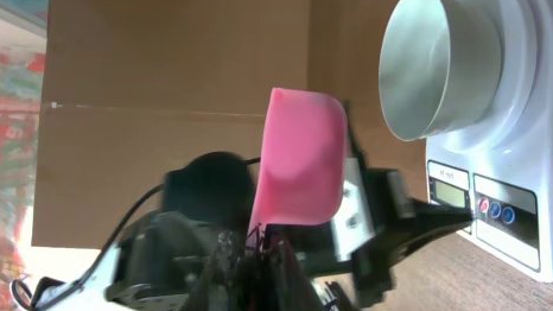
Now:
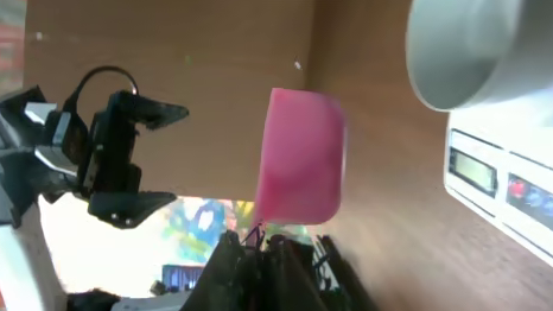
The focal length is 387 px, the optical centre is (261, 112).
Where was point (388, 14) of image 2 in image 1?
[371, 67]
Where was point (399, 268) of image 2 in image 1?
[402, 302]
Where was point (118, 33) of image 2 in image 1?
[127, 99]
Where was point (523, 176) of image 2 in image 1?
[486, 193]
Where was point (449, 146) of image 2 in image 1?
[428, 176]
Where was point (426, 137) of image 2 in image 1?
[410, 174]
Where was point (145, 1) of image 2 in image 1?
[152, 68]
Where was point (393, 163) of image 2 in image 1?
hidden
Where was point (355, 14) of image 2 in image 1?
[344, 69]
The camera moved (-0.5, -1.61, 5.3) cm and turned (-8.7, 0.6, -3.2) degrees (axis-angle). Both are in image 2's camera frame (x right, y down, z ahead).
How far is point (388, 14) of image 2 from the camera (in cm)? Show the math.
Match in image 1: (371, 67)
Lens distortion: small
Without the rotation = (371, 67) rotated by (8.7, -0.6, 3.2) degrees = (374, 13)
Disparity in x = 374 - 388 = -14 px
Pixels from centre = 374 - 261 = 113 px
Depth = (focal length * move right - pixels from centre * move ahead) / disparity = (387 * (-0.5) - 113 * 5.3) / (-14) = (-193.5 - 598.9) / (-14) = -792.4 / (-14) = 56.6 cm
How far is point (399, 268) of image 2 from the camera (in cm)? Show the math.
Match in image 1: (402, 302)
Lens distortion: small
Without the rotation = (402, 302) rotated by (8.7, -0.6, 3.2) degrees = (381, 240)
Disparity in y = 240 - 268 = -28 px
Pixels from centre = 240 - 112 = 128 px
Depth = (focal length * move down - pixels from centre * move ahead) / disparity = (387 * (-1.61) - 128 * 5.3) / (-28) = (-623.07 - 678.4) / (-28) = -1301.47 / (-28) = 46.5 cm
